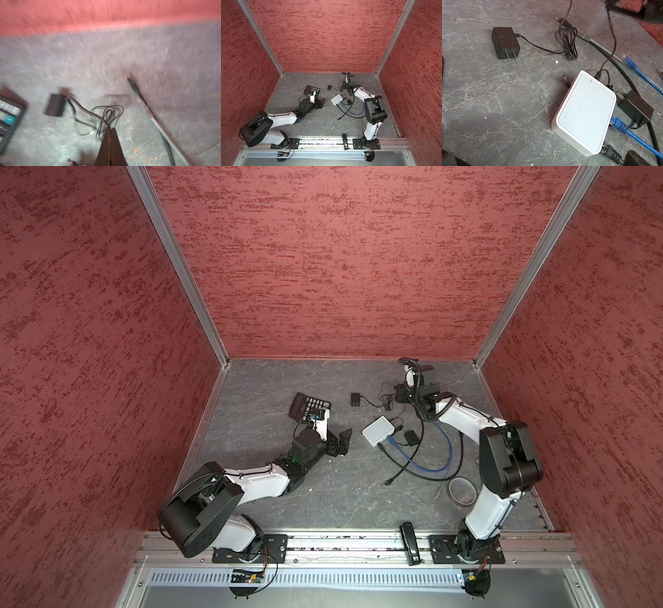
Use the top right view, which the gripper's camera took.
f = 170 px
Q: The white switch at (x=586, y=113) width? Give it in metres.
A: 0.07 m
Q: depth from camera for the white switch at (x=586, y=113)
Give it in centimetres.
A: 25 cm
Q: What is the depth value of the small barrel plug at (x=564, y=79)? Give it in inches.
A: 12 in
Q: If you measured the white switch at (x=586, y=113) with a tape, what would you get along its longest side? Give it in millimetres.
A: 106 mm
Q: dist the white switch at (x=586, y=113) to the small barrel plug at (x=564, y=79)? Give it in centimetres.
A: 8 cm
